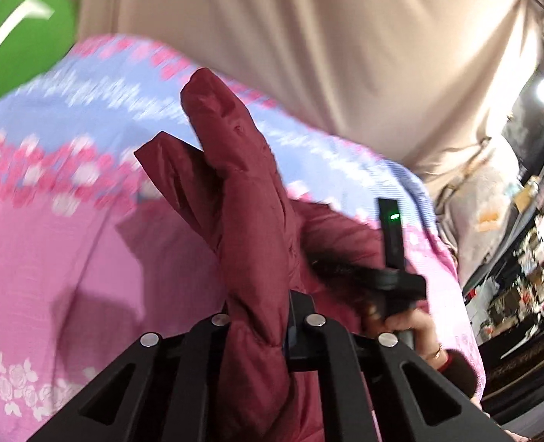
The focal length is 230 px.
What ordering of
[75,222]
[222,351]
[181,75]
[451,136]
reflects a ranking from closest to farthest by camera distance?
[222,351] < [75,222] < [181,75] < [451,136]

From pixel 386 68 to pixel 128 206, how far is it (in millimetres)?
641

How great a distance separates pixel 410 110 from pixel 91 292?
836mm

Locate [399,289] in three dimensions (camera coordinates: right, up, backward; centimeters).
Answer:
(12.5, -6.8, -19.7)

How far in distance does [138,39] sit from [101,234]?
0.455 metres

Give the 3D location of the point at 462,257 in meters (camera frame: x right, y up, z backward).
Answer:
(0.733, -0.144, -0.665)

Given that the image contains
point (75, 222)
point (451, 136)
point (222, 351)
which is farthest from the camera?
point (451, 136)

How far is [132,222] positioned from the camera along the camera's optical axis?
0.252 m

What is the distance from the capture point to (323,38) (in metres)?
0.399

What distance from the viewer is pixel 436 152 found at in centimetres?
65.2

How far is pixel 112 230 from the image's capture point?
234mm

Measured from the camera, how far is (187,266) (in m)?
0.245

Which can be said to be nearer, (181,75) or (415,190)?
(181,75)

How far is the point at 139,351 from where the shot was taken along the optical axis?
61 mm

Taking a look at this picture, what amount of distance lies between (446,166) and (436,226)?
0.235 meters

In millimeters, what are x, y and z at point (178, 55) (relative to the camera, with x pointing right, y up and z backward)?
(-221, 392, -416)

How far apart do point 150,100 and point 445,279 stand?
0.980 metres

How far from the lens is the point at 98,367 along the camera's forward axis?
0.458 ft

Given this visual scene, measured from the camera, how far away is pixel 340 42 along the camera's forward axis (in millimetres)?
404

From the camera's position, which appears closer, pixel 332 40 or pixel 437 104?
pixel 332 40

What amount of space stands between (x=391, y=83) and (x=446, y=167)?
414 millimetres

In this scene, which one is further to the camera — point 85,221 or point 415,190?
point 415,190

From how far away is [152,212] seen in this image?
0.885ft
